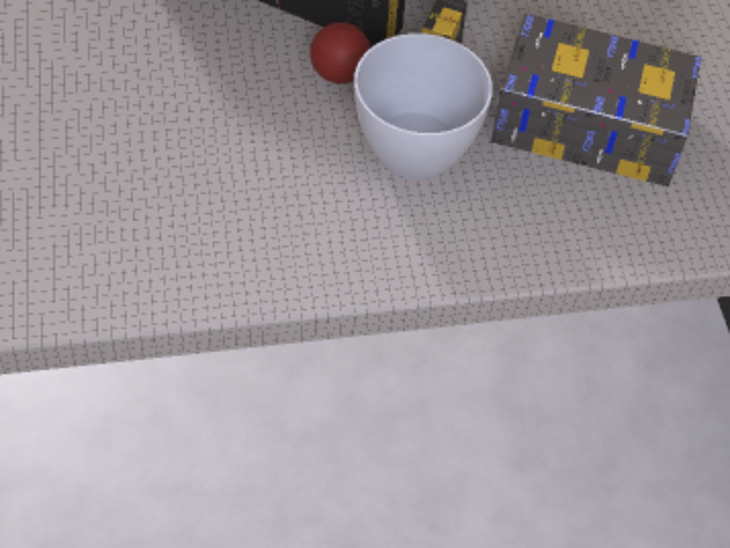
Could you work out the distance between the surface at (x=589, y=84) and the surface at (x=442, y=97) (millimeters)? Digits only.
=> 103
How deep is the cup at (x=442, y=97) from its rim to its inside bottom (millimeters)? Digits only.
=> 61
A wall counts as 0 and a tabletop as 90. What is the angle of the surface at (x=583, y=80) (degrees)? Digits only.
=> 90
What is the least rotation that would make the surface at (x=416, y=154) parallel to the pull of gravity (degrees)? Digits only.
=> 11
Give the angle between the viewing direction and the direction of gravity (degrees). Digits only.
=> 35
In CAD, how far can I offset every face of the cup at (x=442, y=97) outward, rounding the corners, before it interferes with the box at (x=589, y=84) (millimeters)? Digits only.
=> 9
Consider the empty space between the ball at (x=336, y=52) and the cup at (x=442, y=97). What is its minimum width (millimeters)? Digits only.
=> 25
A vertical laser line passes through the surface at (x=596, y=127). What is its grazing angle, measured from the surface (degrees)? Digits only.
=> 0
